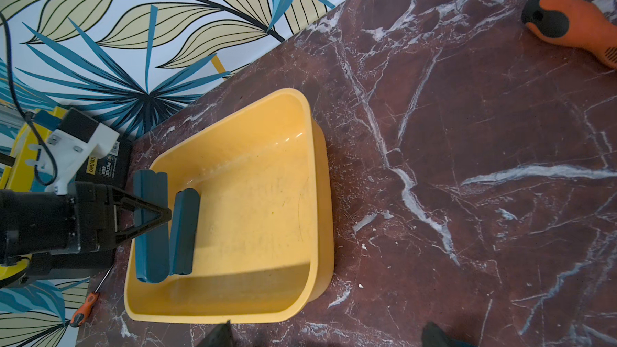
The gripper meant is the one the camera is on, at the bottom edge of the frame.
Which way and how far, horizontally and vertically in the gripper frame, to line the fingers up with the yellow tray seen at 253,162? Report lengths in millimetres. 122 to the left; 29 down
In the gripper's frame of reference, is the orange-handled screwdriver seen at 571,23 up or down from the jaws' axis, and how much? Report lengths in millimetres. 127 up
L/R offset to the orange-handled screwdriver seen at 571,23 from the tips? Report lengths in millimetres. 209 to the right
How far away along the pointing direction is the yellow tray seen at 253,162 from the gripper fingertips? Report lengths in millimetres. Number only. 311
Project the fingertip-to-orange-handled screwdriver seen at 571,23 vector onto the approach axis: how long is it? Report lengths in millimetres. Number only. 179
